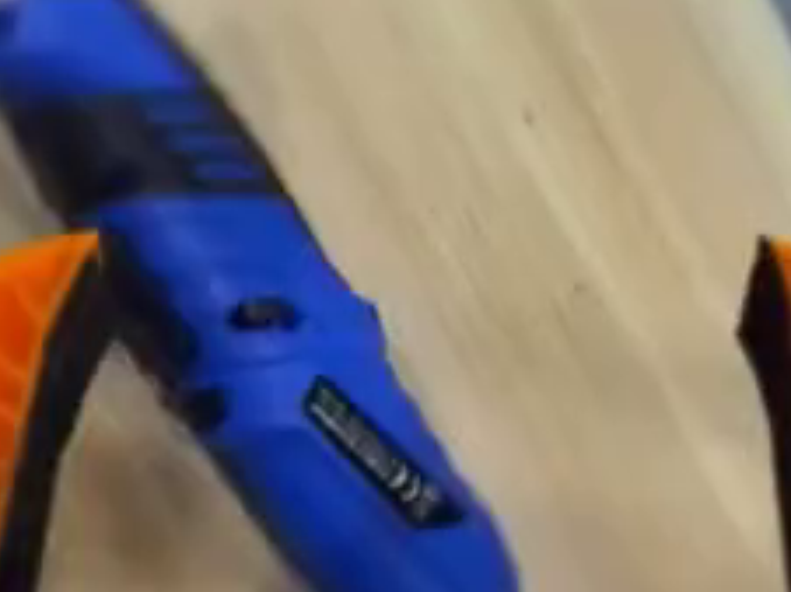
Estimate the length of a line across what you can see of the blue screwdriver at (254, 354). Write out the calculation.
Actual size ≈ 5.1 cm
Edges: (175, 411), (349, 288)
Size in pixels = √((349 − 175)² + (411 − 288)²) = 213 px
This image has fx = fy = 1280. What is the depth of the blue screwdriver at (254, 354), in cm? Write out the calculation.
Distance = focal length × actual size / size in pixels = 1280 × 5.1 / 213 = 30.6 cm
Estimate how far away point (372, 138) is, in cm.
36.7
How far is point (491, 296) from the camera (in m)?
0.38
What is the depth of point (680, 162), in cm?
43.1
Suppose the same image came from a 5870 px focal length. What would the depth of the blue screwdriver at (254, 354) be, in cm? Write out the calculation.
Distance = focal length × actual size / size in pixels = 5870 × 5.1 / 213 = 140.5 cm
